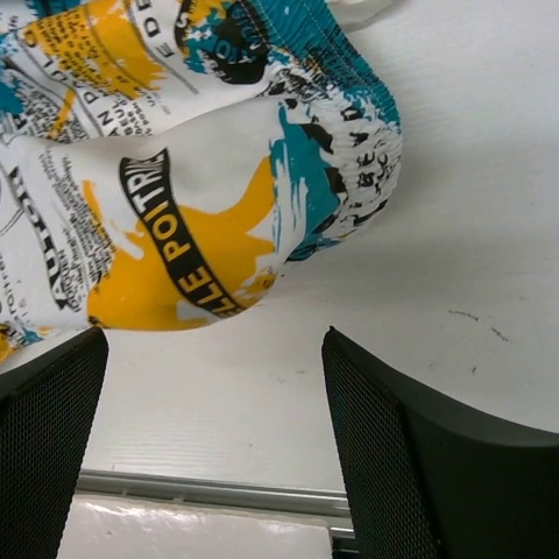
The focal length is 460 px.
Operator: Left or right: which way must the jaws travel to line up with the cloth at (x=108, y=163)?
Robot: left
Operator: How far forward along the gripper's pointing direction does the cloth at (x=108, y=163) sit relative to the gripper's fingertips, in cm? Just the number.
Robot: 6.2
